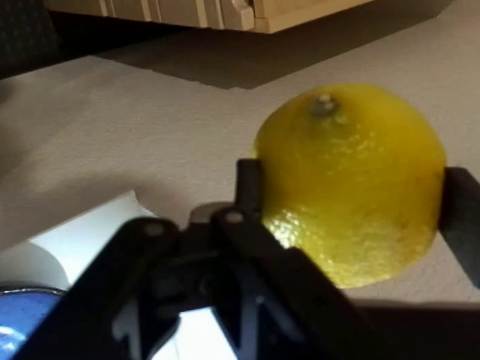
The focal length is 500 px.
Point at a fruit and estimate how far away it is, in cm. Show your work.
Location: (352, 178)
Edges: (341, 84), (367, 284)
Size in the image = √((367 − 341)² + (284 − 84)²) = 202 px
Actual size ≈ 6.3 cm
Distance from the camera = focal length × actual size / size in the image = 500 × 6.3 / 202 = 15.6 cm
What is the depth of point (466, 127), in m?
0.565
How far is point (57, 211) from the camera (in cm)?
48.6
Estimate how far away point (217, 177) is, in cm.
51.7
